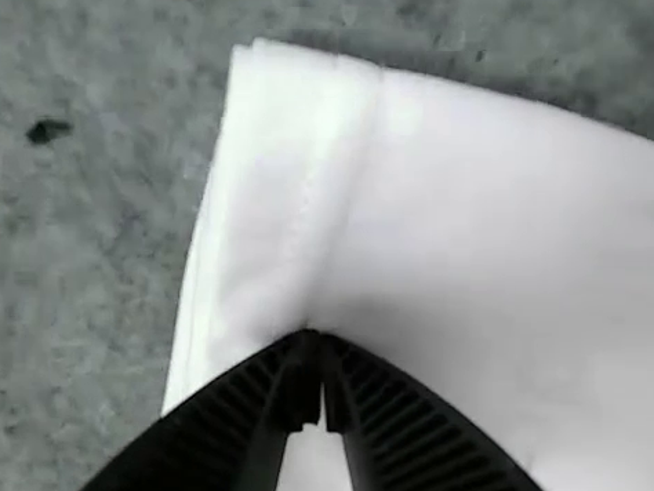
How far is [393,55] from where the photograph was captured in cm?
10.1

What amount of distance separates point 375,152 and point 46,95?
0.05 metres

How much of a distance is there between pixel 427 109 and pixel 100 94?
54 mm

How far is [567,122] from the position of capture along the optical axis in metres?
0.11

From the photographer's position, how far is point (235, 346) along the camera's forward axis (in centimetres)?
11.9

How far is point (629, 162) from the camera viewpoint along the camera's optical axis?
108 millimetres

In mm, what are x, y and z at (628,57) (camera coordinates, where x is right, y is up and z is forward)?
(48, 30, 98)

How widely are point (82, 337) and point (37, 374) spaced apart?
1.2 centimetres

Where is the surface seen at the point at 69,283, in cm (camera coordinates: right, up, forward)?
(-4.7, -0.7, 11.5)

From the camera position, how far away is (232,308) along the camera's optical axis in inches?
4.56

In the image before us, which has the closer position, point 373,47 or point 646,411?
point 373,47

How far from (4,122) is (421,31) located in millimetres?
69

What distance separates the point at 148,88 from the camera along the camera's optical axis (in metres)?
0.10

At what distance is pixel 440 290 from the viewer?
0.12m

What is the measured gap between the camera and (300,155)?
0.347ft

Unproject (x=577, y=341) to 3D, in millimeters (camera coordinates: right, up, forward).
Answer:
(48, -18, 119)

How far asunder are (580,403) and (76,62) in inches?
4.34

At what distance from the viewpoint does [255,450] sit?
0.10 metres

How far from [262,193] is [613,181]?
0.199 ft

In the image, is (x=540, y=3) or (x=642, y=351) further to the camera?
(x=642, y=351)

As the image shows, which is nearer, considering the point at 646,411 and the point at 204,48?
the point at 204,48
